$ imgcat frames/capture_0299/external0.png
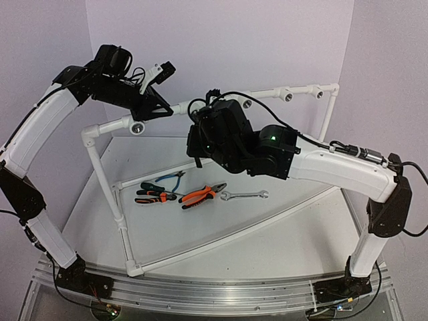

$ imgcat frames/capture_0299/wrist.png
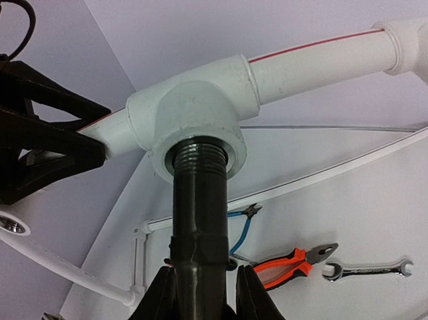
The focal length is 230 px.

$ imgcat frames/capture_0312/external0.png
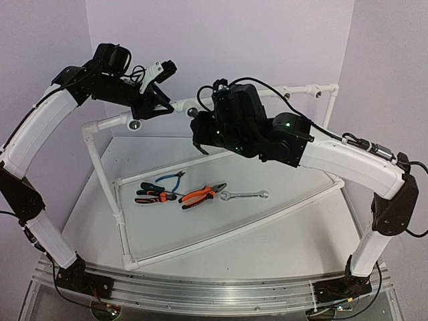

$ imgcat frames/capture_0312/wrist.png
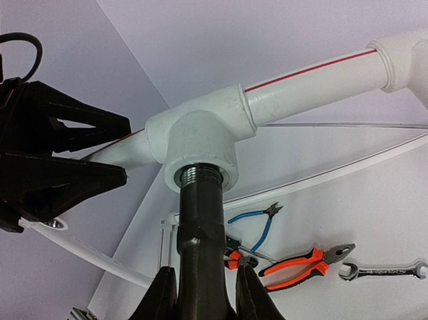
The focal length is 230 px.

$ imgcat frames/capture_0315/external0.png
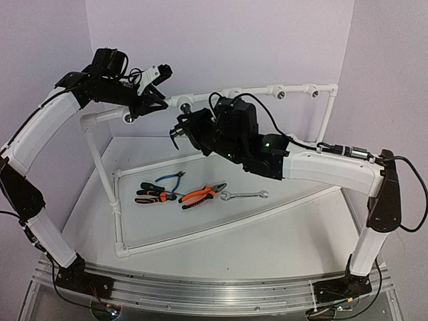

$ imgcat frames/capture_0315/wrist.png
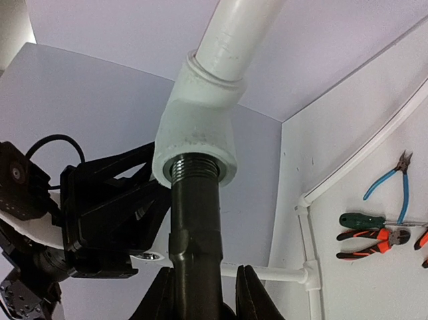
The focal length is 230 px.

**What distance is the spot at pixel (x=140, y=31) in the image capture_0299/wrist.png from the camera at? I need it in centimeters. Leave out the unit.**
55.0

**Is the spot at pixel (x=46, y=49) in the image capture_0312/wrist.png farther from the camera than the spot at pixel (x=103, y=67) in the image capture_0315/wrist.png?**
No

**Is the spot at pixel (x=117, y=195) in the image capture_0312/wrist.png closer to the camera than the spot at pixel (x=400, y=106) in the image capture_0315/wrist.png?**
No

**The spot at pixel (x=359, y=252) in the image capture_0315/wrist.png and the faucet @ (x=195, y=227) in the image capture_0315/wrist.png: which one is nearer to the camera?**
faucet @ (x=195, y=227) in the image capture_0315/wrist.png

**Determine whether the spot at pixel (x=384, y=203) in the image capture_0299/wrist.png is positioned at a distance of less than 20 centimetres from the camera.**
No

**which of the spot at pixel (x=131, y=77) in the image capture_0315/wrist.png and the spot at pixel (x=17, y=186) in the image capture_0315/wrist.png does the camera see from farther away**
spot at pixel (x=131, y=77) in the image capture_0315/wrist.png

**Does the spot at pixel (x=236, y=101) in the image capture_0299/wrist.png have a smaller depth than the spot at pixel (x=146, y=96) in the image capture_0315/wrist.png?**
Yes

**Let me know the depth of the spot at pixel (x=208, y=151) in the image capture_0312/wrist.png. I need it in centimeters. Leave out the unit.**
9.7

